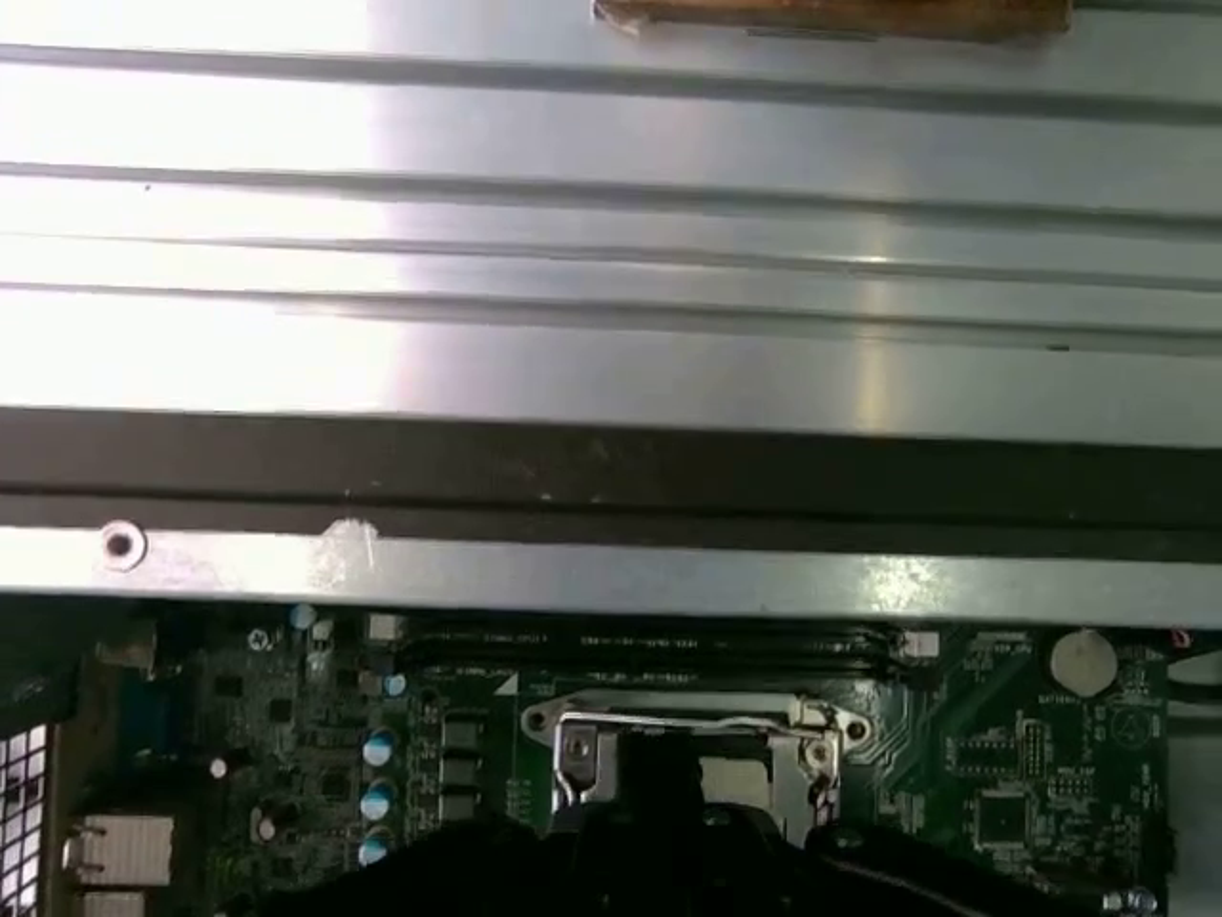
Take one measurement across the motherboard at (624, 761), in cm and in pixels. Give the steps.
Real size ≈ 30.4 cm
Endpoints: (117, 761), (1165, 761)
Apparent size = 1165 - 117 = 1048 px
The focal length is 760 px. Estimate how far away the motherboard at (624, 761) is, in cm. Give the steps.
Depth = focal length × real size / apparent size = 760 × 30.4 / 1048 = 22.0 cm
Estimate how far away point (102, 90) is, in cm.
24.8
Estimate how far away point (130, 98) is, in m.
0.248
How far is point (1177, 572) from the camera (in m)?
0.076
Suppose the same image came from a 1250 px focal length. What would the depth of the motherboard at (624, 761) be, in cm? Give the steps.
Depth = focal length × real size / apparent size = 1250 × 30.4 / 1048 = 36.3 cm
